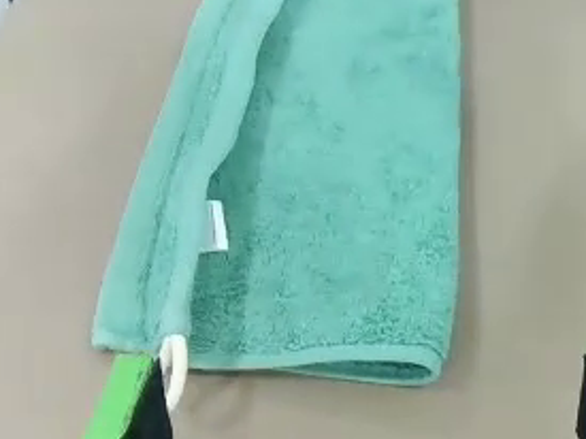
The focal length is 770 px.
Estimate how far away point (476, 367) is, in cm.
33.9
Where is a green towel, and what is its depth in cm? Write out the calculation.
Position in the image: (312, 111)
Edge pixels: (155, 129), (456, 157)
Span in pixels = sqrt((456 - 155)^2 + (157 - 129)^2) = 302 px
Actual span ≈ 16.8 cm
Depth = focal length * actual span / span in pixels = 770 * 16.8 / 302 = 42.8 cm
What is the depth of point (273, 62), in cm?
46.0
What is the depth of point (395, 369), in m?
0.337
